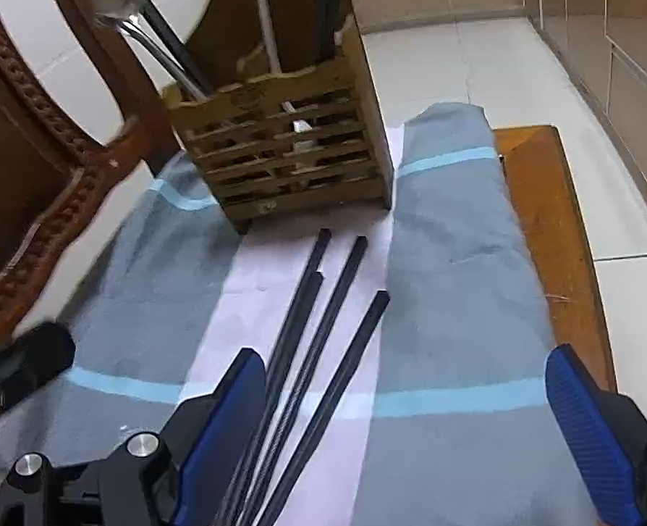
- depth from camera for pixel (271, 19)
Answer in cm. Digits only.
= 28.9
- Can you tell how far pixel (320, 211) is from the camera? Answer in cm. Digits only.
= 35.5
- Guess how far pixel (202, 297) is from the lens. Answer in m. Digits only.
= 0.339
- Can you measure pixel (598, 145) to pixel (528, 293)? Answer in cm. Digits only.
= 98.2
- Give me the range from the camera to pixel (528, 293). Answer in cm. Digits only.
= 23.1
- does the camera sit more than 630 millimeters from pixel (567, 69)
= yes
